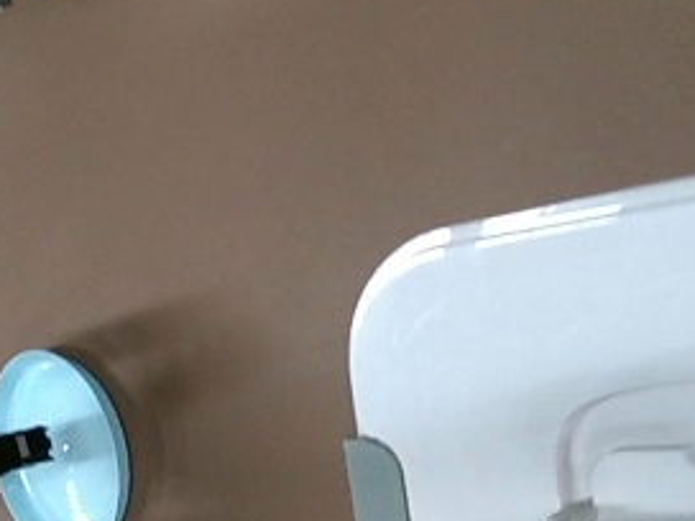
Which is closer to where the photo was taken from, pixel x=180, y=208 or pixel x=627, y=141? Pixel x=627, y=141.
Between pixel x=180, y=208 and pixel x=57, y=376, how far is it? 20.6 centimetres.
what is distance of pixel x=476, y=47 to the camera 58.2 centimetres.
